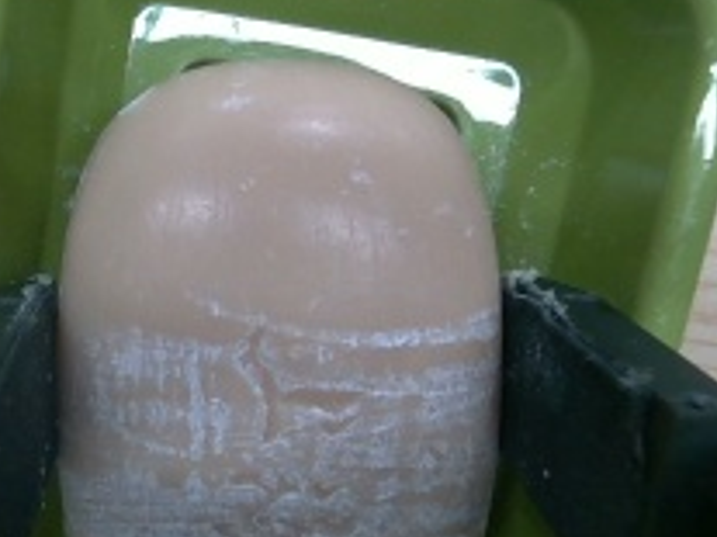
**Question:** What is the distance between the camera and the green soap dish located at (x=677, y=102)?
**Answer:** About 9.7 centimeters.

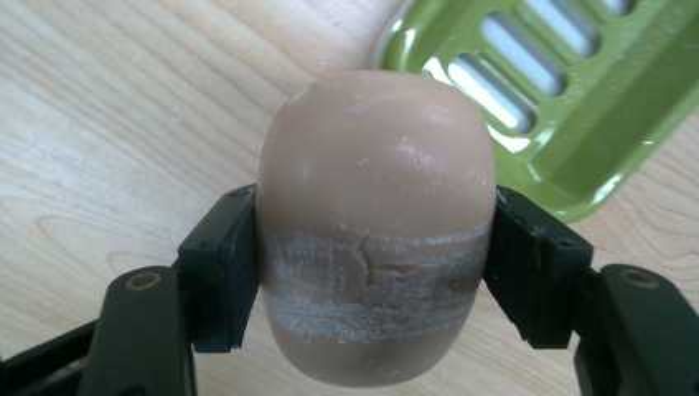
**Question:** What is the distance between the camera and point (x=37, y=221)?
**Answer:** About 14.5 centimeters.

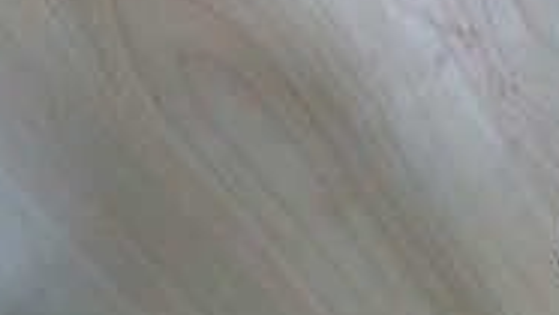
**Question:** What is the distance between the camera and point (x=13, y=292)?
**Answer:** About 15.0 centimeters.

